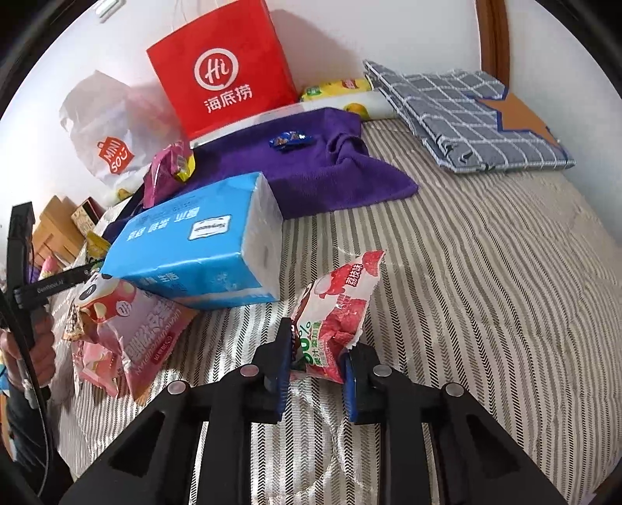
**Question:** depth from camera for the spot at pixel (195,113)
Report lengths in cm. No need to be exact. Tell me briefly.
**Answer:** That's 35 centimeters.

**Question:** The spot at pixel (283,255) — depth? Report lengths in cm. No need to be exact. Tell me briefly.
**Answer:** 18 centimeters, roughly.

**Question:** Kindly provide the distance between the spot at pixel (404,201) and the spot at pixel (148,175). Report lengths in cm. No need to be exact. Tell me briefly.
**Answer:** Close to 36 centimeters.

